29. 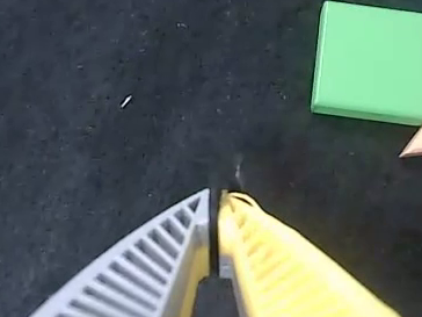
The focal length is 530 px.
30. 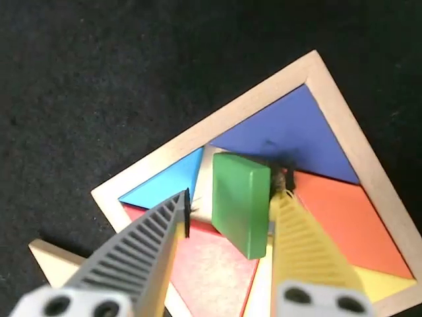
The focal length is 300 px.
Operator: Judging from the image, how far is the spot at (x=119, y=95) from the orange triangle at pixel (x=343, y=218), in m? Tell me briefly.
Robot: I get 0.116 metres.
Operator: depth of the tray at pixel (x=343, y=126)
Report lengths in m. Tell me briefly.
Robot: Somewhere near 0.126 metres.
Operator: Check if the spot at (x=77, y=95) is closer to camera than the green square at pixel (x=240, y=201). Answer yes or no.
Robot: no
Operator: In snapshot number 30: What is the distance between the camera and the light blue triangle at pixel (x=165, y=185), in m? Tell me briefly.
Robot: Roughly 0.143 metres from the viewpoint.
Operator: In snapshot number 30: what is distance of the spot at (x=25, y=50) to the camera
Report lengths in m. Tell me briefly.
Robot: It's about 0.143 metres away.
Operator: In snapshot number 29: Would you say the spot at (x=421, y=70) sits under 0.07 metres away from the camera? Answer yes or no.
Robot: no
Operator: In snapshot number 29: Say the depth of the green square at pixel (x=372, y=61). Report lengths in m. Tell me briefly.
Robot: Roughly 0.155 metres.
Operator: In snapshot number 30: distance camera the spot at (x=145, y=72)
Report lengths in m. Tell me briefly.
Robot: Its depth is about 0.137 metres.
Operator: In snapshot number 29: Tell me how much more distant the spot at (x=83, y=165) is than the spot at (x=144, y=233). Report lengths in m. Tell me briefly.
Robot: It's 0.051 metres deeper.
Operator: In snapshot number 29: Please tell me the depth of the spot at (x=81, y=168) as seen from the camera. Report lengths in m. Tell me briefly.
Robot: It's 0.165 metres away.
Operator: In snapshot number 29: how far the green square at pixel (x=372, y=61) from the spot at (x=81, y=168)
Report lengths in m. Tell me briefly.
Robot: About 0.094 metres apart.
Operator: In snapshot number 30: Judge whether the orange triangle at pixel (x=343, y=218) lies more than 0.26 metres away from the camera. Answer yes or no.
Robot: no
